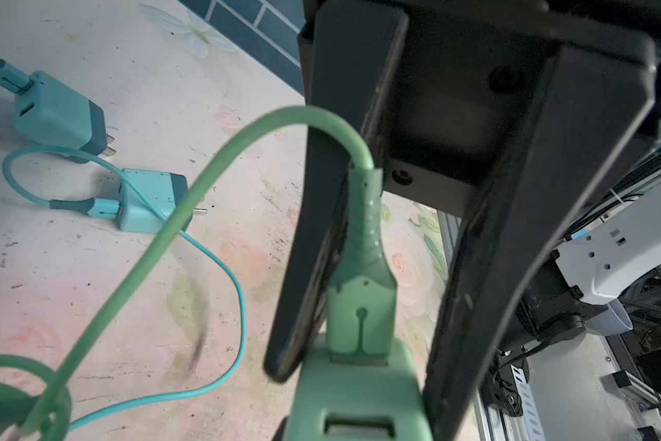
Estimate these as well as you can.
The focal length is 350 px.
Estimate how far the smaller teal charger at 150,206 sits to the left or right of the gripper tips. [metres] Approximately 0.136 m to the left.
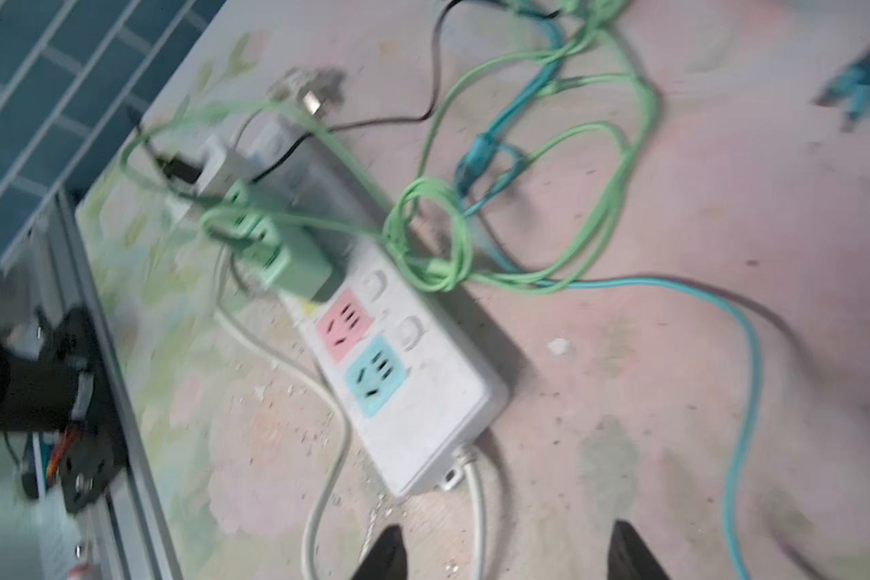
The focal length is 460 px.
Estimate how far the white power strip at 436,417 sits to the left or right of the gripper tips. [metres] Approximately 0.032 m to the left.
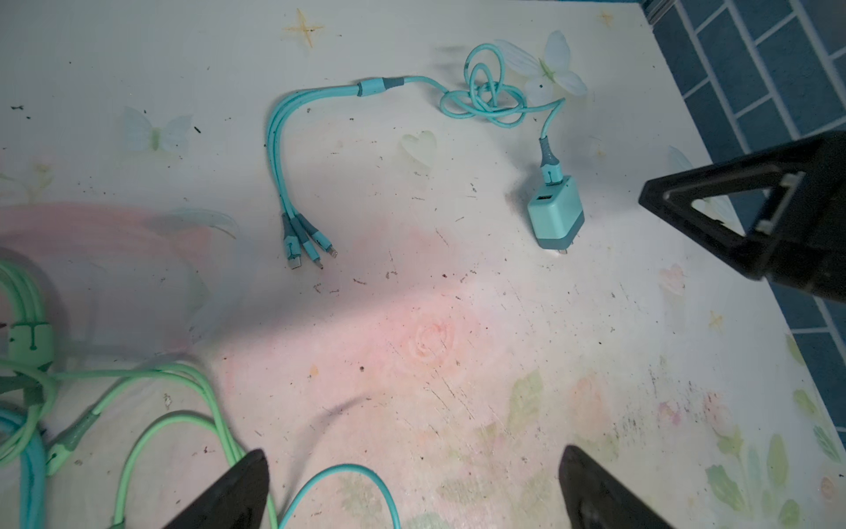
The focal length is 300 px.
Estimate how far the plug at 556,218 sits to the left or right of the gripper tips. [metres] Approximately 0.122 m to the right.
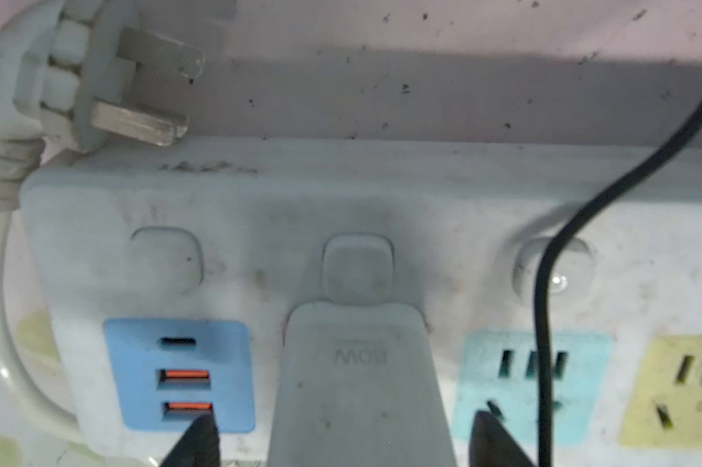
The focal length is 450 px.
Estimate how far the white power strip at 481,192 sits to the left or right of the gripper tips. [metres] Approximately 0.030 m to the right.
